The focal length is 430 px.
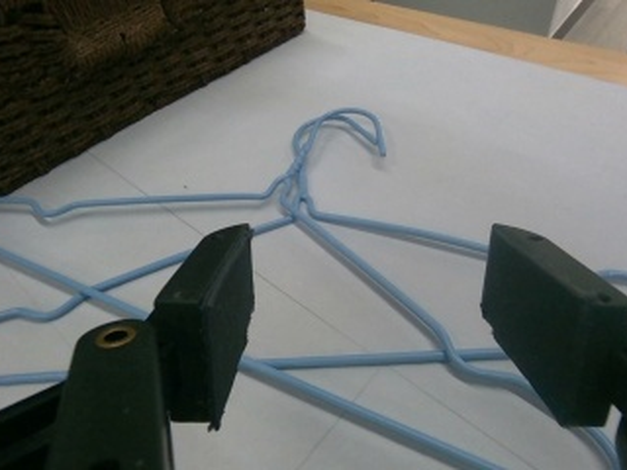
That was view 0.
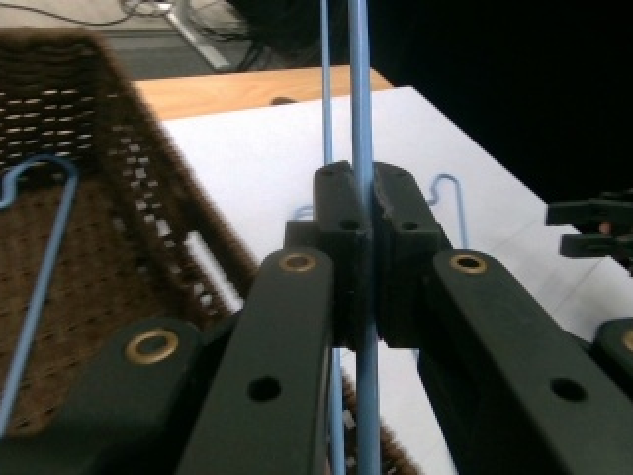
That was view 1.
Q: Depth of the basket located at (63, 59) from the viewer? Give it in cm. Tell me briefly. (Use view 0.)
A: That's 29.7 centimetres.
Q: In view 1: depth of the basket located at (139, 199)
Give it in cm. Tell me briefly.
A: It's about 30.1 centimetres away.
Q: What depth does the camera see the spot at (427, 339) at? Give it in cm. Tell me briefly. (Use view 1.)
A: 8.4 centimetres from the camera.
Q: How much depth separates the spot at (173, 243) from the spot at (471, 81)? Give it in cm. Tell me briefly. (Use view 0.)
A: 8.4 centimetres.
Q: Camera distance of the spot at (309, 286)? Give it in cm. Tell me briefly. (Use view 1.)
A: Maybe 7.3 centimetres.
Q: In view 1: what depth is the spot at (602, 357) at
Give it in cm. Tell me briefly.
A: 6.0 centimetres, roughly.
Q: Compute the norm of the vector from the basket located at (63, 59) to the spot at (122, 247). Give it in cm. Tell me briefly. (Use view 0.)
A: Roughly 14.2 centimetres in a straight line.
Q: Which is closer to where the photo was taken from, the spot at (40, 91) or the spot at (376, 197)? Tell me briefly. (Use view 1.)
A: the spot at (376, 197)
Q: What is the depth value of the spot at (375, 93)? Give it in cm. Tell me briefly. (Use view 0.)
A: The depth is 35.1 centimetres.
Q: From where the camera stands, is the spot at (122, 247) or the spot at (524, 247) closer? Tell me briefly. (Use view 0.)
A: The spot at (524, 247) is nearer the lens.
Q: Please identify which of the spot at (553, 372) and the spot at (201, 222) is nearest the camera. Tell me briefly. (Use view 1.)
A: The spot at (553, 372), it seems.
